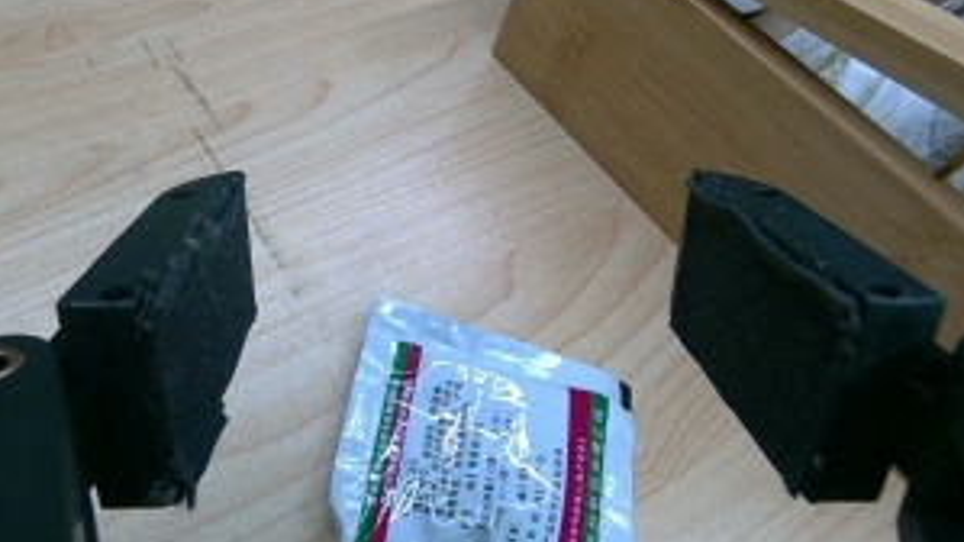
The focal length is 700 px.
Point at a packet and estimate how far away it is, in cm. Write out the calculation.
Pixel: (482, 462)
Endpoints: (347, 419), (630, 497)
Size in pixels = √((630 - 347)² + (497 - 419)²) = 294 px
True size ≈ 7.9 cm
Depth = focal length · true size / size in pixels = 700 · 7.9 / 294 = 18.8 cm
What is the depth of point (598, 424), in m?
0.195
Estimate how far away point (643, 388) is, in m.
0.213
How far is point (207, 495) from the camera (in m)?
0.169
